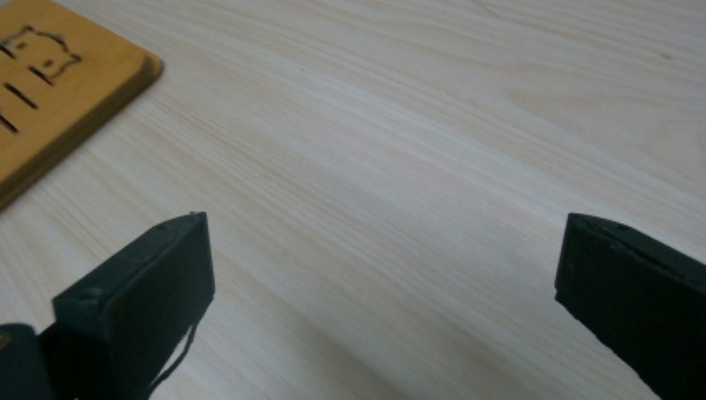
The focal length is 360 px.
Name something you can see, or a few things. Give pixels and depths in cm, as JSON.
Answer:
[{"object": "board", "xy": [57, 82], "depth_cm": 19.3}]

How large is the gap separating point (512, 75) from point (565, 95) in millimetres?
26

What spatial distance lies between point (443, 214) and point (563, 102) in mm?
80

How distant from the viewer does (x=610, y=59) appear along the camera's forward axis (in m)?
0.173

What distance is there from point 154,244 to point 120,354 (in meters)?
0.020

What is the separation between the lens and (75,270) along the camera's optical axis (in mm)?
151

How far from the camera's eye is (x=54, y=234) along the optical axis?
0.528ft

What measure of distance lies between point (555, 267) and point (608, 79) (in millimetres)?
100

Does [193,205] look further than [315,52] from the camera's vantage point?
No

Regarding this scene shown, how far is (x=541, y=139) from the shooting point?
0.512 ft

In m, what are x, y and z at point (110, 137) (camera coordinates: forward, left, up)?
(0.186, 0.125, 0.032)

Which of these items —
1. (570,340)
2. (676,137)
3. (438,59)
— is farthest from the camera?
(438,59)

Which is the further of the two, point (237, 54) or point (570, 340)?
point (237, 54)

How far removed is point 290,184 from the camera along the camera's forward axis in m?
0.160

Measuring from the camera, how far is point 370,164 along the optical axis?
0.160m

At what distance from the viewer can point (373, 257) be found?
0.457ft

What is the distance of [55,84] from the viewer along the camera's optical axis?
19.2 centimetres

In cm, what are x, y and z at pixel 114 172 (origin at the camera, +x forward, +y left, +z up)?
(17.4, 11.5, 1.3)
